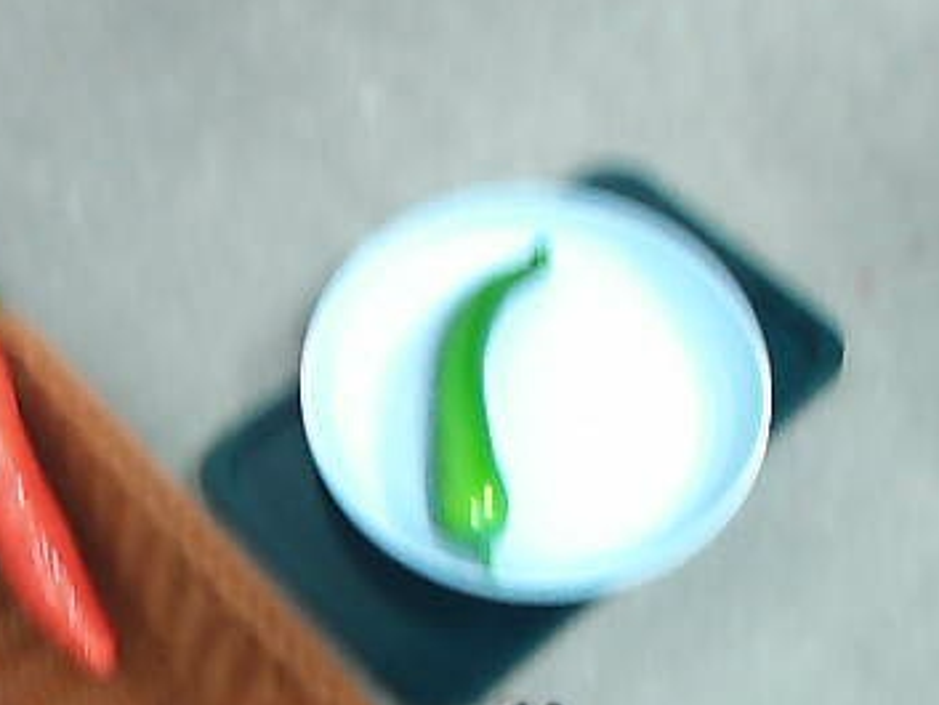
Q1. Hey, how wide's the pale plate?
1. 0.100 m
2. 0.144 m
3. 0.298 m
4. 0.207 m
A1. 4. 0.207 m

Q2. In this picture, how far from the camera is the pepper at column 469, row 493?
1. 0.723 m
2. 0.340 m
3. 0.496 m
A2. 3. 0.496 m

